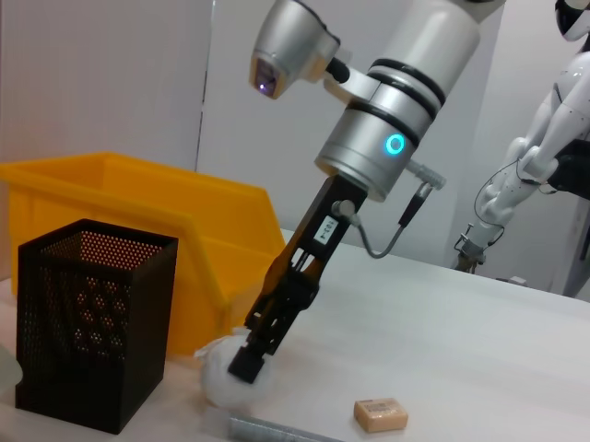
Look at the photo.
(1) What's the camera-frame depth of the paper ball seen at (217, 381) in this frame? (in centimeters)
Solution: About 36.5 centimetres
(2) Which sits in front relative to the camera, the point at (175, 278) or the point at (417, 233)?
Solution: The point at (175, 278)
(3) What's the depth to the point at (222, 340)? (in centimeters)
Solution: About 38.4 centimetres
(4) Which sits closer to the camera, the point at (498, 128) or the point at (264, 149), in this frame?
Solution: The point at (264, 149)
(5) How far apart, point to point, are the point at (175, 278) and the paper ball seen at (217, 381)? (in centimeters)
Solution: About 9.5 centimetres
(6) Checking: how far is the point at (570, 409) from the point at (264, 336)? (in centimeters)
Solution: About 28.2 centimetres
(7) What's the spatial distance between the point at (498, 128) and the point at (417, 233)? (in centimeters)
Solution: About 168.5 centimetres
